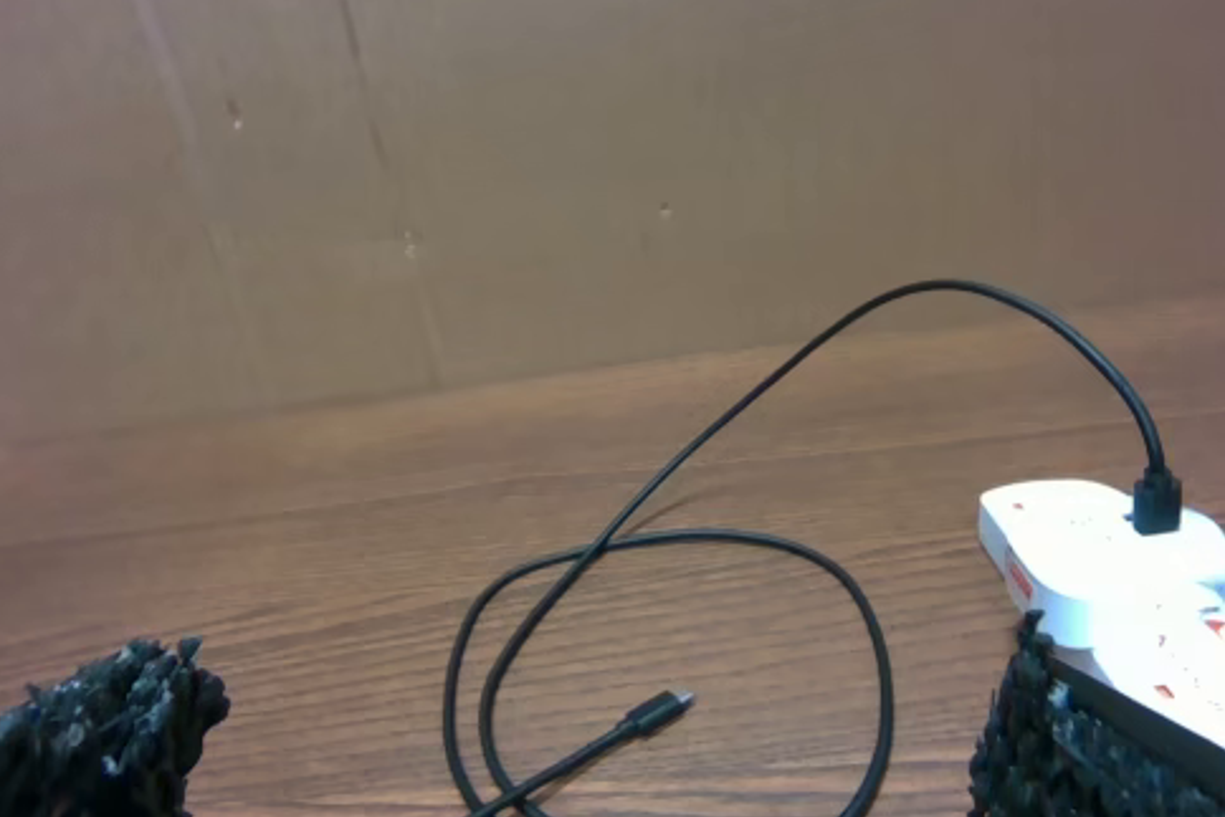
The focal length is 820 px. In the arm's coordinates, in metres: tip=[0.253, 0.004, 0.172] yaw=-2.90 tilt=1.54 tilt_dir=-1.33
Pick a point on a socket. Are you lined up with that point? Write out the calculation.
Socket: at (1137, 600)
Spot straight below the gripper: below the picture
Offset right in the picture ≈ 0.162 m
Offset up in the picture ≈ 0.147 m
Picture right, in the arm's axes = (cos(yaw), sin(yaw)) = (cos(-2.90), sin(-2.90)) = (-0.971, -0.239)
Picture up, in the arm's axes = (-sin(yaw), cos(yaw)) = (0.239, -0.971)
Move = offset right * picture right + offset up * picture up = 0.162 * (-0.971, -0.239) + 0.147 * (0.239, -0.971) = (-0.122, -0.181) m
Goal = tip + move = (0.253, 0.004) + (-0.122, -0.181) = (0.131, -0.177) m
Distance to move = sqrt((-0.122)^2 + (-0.181)^2) = 0.218 m
Lined up (within 0.02 m)? 0.218 >= 0.02, so no
